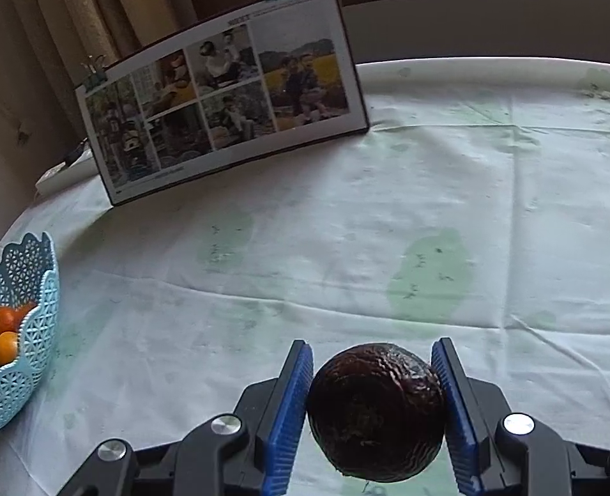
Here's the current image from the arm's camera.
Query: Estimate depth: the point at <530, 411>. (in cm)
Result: 13.2 cm
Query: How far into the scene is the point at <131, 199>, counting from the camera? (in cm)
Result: 40.2 cm
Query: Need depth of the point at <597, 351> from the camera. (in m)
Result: 0.135 m
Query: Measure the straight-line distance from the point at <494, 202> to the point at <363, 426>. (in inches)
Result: 7.1 in
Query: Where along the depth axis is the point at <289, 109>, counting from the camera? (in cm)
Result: 33.9 cm
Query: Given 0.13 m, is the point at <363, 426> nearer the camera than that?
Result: Yes
